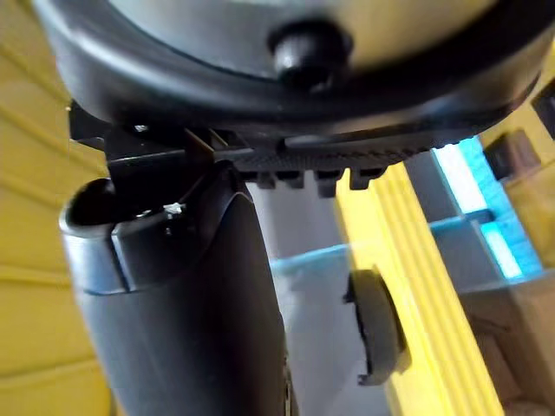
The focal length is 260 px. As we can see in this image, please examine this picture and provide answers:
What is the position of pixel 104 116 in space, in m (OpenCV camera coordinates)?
(-0.044, -0.024, 0.064)

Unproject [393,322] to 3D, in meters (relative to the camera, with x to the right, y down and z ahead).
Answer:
(0.119, 0.119, 0.280)

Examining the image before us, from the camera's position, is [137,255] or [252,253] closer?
[137,255]

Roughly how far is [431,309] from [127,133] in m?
0.270

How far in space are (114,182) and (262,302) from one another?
4.9 centimetres

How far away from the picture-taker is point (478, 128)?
63 millimetres

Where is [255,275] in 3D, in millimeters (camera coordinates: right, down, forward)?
(-8, 18, 73)

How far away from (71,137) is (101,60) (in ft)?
0.120

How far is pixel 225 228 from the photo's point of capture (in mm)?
63

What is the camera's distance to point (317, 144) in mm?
72

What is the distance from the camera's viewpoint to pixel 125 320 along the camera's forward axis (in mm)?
55

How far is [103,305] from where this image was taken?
0.055 meters

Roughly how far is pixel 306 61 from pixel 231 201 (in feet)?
0.118

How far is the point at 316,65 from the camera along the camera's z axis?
0.149 feet

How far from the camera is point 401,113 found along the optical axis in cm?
5.5

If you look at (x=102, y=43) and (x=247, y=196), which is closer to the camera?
(x=102, y=43)

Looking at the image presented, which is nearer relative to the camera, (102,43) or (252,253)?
(102,43)

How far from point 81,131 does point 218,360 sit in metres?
0.073

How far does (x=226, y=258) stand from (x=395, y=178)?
24.6 centimetres

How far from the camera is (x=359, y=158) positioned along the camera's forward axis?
80mm

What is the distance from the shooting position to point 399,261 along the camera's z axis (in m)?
0.250
